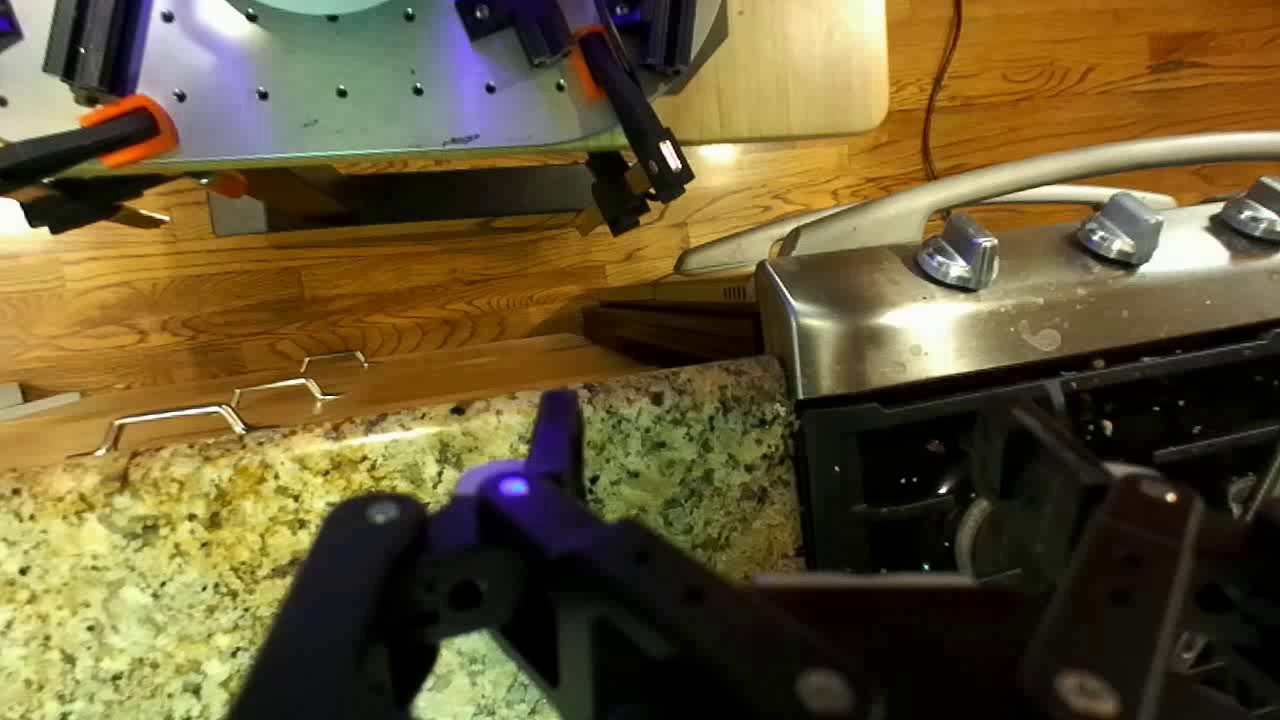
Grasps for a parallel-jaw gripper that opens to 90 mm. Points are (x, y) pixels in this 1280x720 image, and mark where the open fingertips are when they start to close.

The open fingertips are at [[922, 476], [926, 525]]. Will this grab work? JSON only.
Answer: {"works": true}

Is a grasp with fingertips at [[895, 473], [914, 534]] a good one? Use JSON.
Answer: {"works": true}

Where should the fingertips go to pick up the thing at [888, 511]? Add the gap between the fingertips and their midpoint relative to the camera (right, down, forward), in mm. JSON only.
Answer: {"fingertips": [[901, 480], [906, 527]], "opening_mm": 31, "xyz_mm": [162, 89, 458]}

